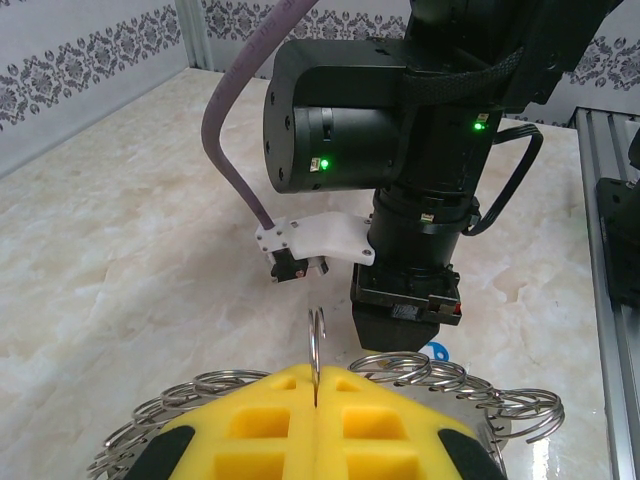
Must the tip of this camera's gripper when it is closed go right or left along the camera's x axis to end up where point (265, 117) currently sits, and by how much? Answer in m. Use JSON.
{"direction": "left", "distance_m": 0.026}

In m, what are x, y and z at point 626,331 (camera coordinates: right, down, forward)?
(0.268, 0.075, 0.332)

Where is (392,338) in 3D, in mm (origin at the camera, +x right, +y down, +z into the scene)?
(54, 65, 268)

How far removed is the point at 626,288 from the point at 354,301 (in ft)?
0.905

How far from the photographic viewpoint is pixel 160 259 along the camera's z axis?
40.6 cm

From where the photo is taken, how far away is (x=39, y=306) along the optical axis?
36.4 centimetres

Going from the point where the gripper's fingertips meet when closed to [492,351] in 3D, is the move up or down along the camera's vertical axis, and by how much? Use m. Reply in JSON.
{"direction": "down", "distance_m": 0.055}

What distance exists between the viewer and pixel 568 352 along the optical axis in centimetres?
31.9

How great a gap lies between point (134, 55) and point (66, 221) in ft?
1.342

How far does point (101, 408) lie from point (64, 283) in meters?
0.150

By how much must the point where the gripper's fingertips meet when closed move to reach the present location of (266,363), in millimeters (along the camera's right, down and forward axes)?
(-39, 63, 225)

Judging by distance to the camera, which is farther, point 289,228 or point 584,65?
point 584,65

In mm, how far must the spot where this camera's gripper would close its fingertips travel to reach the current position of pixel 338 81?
124

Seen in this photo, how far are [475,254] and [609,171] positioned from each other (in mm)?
260

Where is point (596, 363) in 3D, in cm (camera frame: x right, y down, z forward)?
(22.6, 9.6, 31.1)

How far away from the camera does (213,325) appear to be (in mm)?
346

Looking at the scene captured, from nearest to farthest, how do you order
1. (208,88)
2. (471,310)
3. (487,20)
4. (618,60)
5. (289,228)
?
(487,20)
(289,228)
(471,310)
(618,60)
(208,88)

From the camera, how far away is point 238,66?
137 mm

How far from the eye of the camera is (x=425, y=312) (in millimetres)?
238

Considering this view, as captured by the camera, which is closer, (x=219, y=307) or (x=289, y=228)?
(x=289, y=228)

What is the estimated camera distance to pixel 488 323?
1.117 ft

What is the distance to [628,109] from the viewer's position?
601 mm

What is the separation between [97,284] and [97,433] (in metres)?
0.151

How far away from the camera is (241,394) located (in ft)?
0.250

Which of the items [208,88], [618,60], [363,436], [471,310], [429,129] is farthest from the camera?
[208,88]

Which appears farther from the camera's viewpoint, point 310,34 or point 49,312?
point 310,34

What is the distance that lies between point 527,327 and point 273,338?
0.219 m
